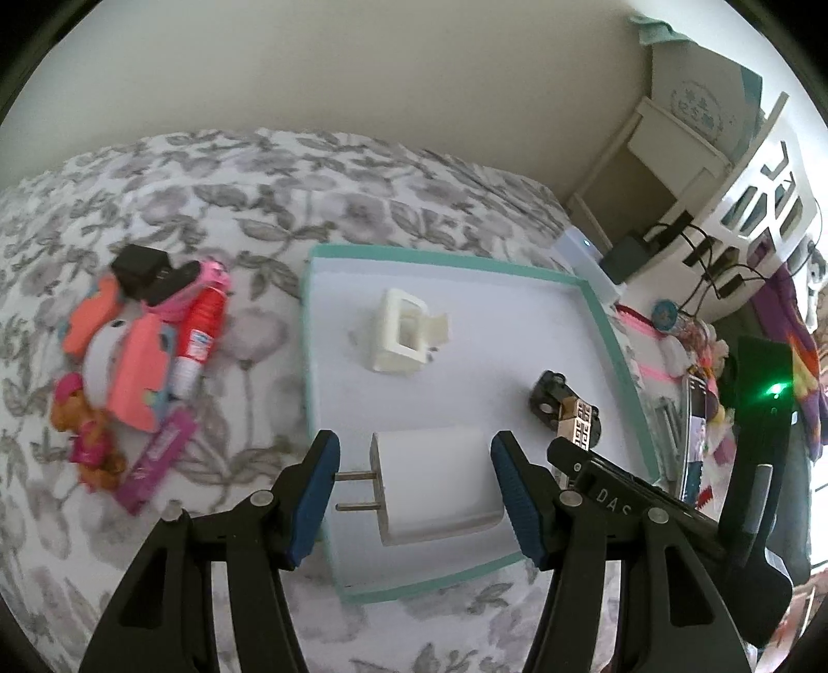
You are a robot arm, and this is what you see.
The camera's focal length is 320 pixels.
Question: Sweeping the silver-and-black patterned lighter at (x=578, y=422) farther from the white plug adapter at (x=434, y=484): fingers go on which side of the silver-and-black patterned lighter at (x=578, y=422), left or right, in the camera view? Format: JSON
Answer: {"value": "left"}

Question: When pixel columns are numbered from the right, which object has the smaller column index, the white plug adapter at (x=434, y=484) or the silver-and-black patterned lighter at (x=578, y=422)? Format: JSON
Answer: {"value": "the silver-and-black patterned lighter"}

